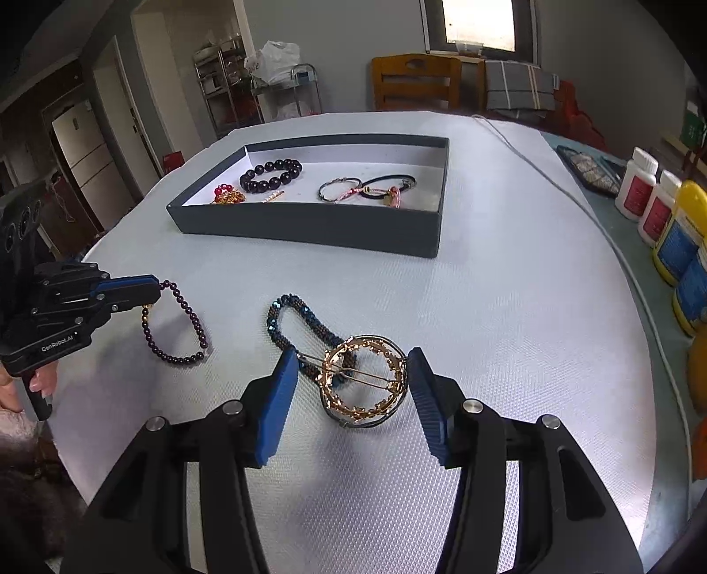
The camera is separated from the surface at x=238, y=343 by 7 inches.
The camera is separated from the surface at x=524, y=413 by 4 inches.
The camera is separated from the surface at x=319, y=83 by 42 inches.
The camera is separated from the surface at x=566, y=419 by 4 inches.
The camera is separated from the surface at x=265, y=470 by 4 inches.
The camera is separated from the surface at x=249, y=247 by 9 inches.
